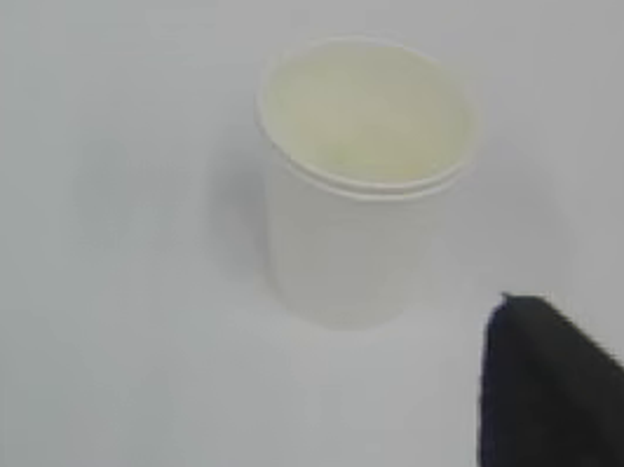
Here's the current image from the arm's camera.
Q1. Which has the larger depth value, the spot at pixel (263,123) or the spot at pixel (235,69)?
[A] the spot at pixel (235,69)
[B] the spot at pixel (263,123)
A1. [A]

Q2. Which has the larger depth value, the spot at pixel (139,59) or the spot at pixel (301,425)?
[A] the spot at pixel (139,59)
[B] the spot at pixel (301,425)
A2. [A]

Q3. What's the distance between the spot at pixel (235,69) and the spot at pixel (273,282)?
[A] 23 centimetres
[B] 12 centimetres
[C] 42 centimetres
[D] 7 centimetres
A3. [B]

Q4. Has the spot at pixel (273,282) got more than 80 centimetres of space between it and the camera?
[A] Yes
[B] No
A4. [B]

Q5. Determine the distance from the spot at pixel (15,205) to the spot at pixel (301,425).
[A] 23 centimetres
[B] 14 centimetres
A5. [B]

Q6. What's the camera depth reading for the spot at pixel (15,205)?
[A] 27 centimetres
[B] 75 centimetres
[C] 45 centimetres
A6. [C]

Q7. What depth would a depth sensor at the camera report for the spot at pixel (343,99)?
[A] 62 centimetres
[B] 41 centimetres
A7. [B]

Q8. The spot at pixel (139,59) to the spot at pixel (343,99), how far?
[A] 14 centimetres
[B] 8 centimetres
[C] 26 centimetres
A8. [A]

